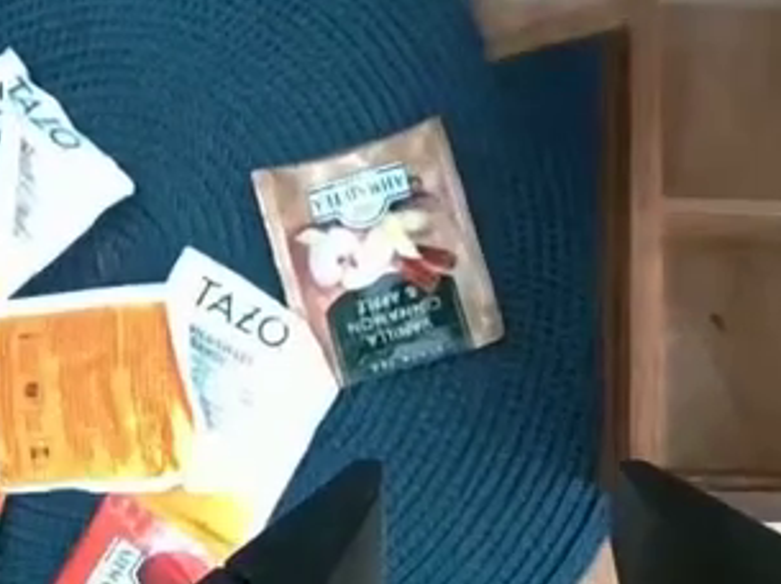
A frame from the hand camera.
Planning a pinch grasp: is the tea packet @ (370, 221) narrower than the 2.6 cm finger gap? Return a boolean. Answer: False
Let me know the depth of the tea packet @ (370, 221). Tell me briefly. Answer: Roughly 27.6 cm.
